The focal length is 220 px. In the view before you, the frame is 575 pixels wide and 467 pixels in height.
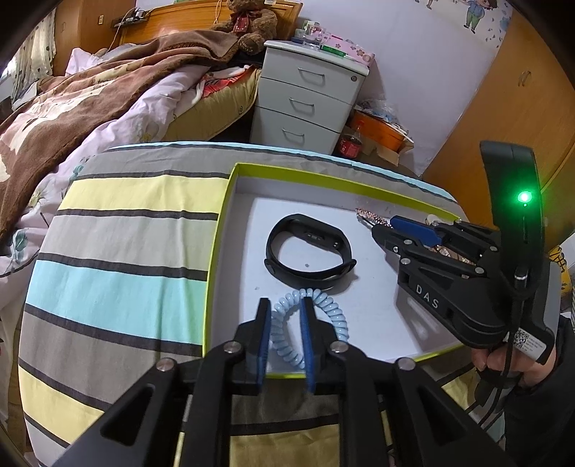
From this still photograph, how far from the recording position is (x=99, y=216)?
14.6 centimetres

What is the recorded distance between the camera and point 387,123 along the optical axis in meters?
0.94

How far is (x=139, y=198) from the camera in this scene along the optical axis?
0.547 feet

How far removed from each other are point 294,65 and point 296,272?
0.84 metres

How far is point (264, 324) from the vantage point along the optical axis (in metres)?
0.10

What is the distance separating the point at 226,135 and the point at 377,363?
1129 millimetres

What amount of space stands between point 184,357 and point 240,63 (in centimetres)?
103.5

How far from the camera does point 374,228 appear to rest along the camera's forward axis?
0.19m

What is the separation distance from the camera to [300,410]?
111mm

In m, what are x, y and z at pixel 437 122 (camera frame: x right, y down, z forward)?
(0.909, -0.742, 0.919)

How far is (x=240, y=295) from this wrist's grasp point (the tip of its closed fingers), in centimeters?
3.1

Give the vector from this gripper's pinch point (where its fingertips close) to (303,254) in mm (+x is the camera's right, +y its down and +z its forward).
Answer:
(15, -29, 41)

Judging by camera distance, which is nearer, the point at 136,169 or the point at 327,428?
the point at 327,428

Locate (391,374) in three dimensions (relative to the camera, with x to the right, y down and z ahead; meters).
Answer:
(0.039, 0.046, 0.063)

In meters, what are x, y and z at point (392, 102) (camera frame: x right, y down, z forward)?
(0.616, -0.823, 0.943)

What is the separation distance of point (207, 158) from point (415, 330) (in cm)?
26.1

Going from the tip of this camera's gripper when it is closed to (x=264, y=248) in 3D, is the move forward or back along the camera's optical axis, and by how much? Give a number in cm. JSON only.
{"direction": "forward", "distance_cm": 3.6}

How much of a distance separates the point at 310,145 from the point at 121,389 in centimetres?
99.8

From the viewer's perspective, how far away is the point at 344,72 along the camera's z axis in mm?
592

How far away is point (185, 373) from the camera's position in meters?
0.06

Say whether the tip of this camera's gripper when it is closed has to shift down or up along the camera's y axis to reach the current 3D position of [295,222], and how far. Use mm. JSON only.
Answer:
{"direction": "up", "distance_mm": 54}

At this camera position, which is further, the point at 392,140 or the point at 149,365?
the point at 392,140

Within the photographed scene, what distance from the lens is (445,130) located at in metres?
0.93

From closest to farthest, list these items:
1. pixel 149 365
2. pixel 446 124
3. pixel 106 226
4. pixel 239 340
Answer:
pixel 239 340 → pixel 149 365 → pixel 106 226 → pixel 446 124

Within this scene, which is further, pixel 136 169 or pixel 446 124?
pixel 446 124

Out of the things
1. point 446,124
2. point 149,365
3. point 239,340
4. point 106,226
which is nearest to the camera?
point 239,340

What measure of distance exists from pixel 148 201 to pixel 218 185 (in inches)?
2.65
